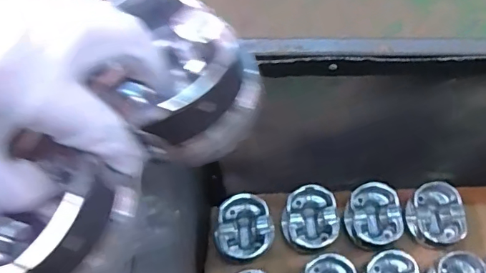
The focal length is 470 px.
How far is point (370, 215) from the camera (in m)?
0.671
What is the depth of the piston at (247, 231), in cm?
67.5
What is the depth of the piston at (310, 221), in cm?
68.1
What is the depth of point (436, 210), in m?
0.668
